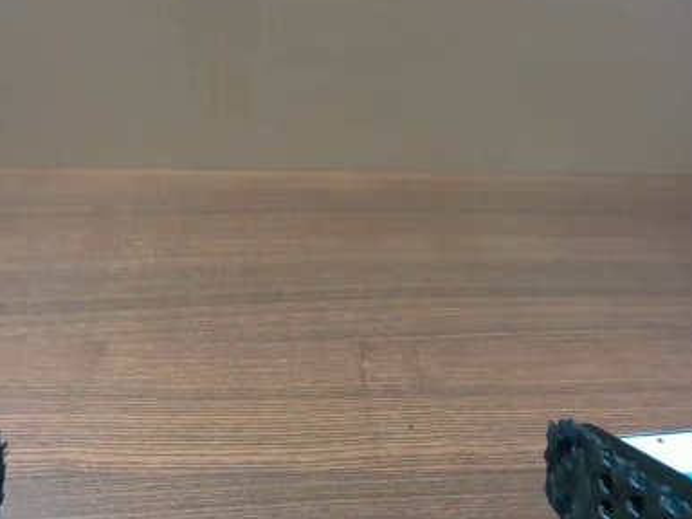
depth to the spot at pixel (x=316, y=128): 61.1 cm
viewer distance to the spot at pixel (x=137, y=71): 55.3 cm
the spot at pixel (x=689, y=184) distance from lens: 68.0 cm
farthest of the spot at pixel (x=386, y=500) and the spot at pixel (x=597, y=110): The spot at pixel (x=597, y=110)
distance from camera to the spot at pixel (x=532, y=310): 44.4 cm
